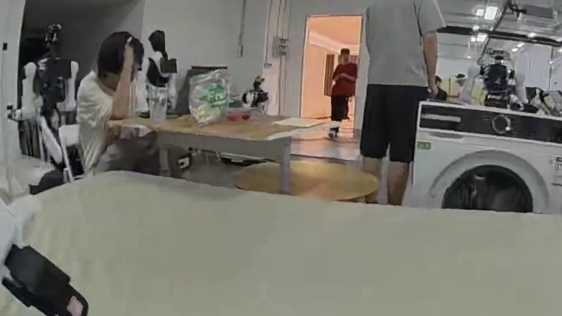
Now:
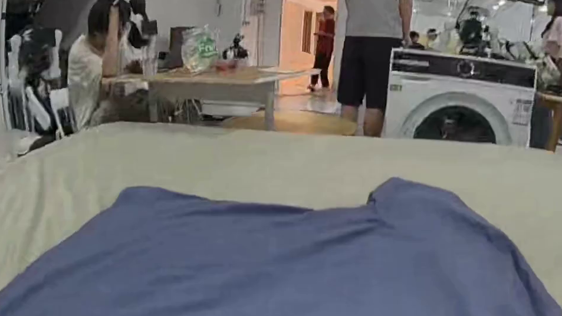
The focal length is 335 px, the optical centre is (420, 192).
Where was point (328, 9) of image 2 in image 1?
[346, 50]
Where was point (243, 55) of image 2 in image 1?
[263, 98]
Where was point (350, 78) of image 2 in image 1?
[373, 127]
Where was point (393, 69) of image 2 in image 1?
[421, 125]
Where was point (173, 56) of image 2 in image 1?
[182, 103]
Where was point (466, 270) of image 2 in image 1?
out of view
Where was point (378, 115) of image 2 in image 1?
[402, 169]
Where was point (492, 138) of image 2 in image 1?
[529, 200]
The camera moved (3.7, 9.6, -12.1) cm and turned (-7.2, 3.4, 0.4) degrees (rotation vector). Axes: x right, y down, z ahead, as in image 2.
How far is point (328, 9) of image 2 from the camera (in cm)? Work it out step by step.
In image 1: (346, 50)
Lens distortion: too large to triangulate
Depth by eye ~ 555.0 cm
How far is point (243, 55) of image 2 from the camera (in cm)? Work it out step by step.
In image 1: (263, 98)
Lens distortion: too large to triangulate
Depth by eye ~ 329.2 cm
